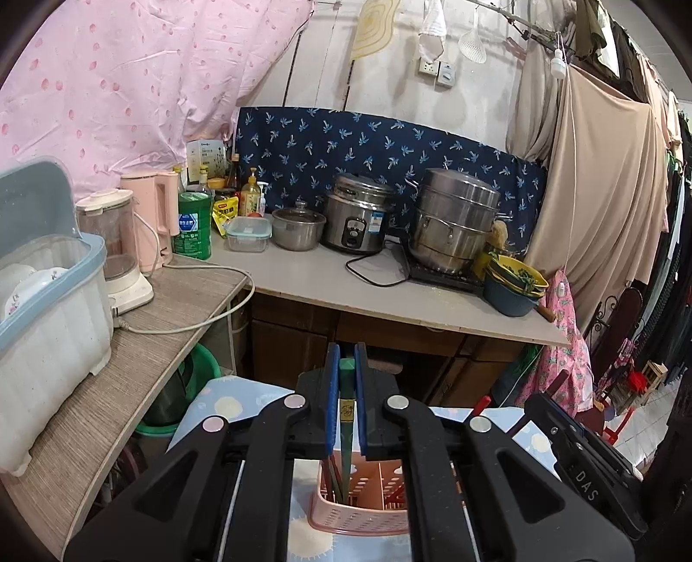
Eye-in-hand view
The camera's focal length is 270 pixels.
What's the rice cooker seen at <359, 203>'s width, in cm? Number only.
22.6

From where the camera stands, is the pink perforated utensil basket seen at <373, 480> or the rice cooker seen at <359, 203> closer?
pink perforated utensil basket

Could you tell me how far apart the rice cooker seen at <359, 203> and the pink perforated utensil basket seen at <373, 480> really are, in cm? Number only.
78.3

